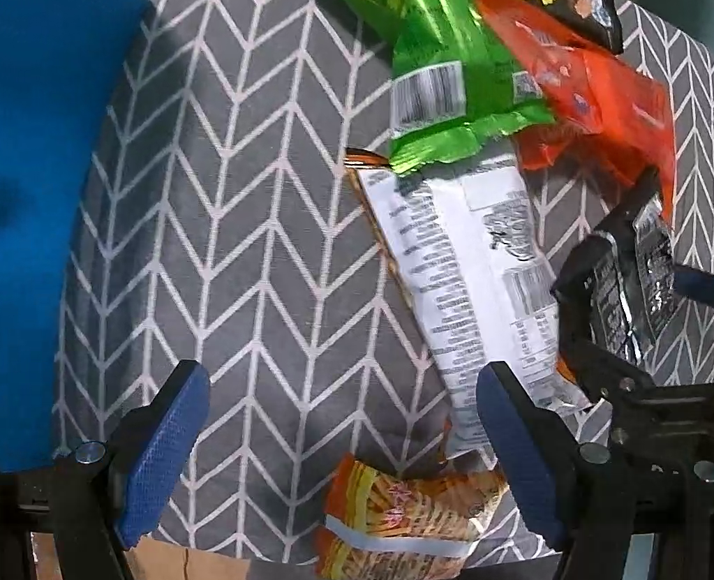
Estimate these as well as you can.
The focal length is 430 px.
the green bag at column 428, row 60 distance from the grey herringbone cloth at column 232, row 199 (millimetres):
107
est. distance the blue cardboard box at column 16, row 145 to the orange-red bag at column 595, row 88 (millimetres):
252
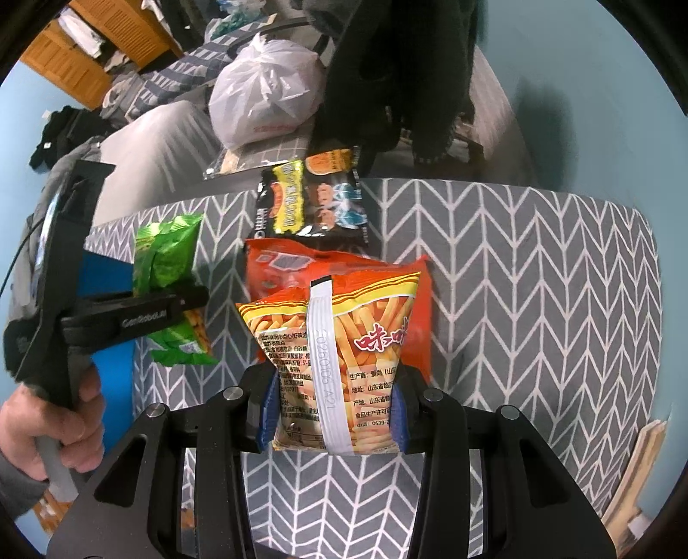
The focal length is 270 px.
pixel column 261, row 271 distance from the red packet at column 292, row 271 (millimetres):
24
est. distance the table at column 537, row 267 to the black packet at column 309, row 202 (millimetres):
190
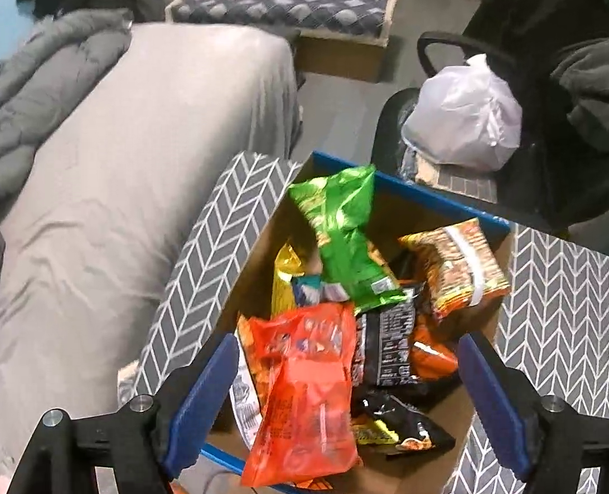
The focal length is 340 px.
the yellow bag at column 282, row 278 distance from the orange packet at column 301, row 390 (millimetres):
121
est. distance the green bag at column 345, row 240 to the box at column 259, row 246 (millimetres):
81
